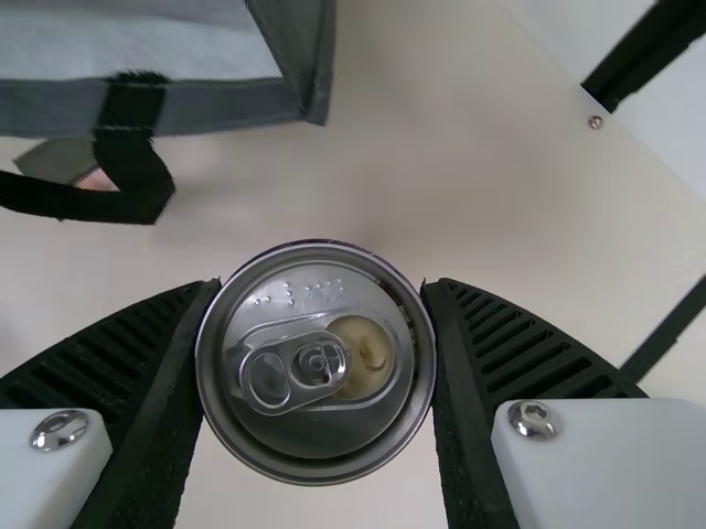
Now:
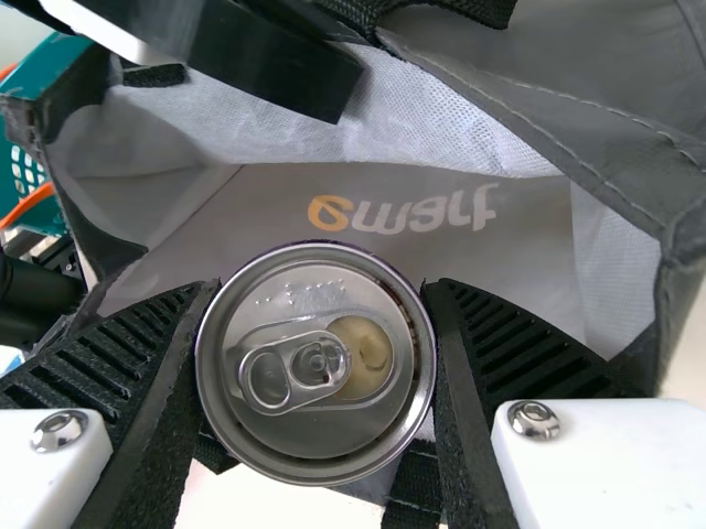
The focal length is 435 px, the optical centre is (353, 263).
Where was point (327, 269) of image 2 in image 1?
moved
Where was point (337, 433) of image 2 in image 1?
moved
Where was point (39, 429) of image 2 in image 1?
on the gripper
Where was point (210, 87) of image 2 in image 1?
out of view
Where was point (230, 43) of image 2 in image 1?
out of view
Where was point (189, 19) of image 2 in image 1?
out of view
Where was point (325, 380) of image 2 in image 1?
moved
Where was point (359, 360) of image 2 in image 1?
moved
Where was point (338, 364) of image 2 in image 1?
moved
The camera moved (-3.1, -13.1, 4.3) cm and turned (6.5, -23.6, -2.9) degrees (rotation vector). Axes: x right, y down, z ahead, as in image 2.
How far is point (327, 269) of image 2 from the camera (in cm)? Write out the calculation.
Same point in image 1: it moved, so can't triangulate
Depth by eye: about 9.9 cm
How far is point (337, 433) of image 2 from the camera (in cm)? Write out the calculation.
Same point in image 1: it moved, so can't triangulate
Depth by eye: about 9.6 cm
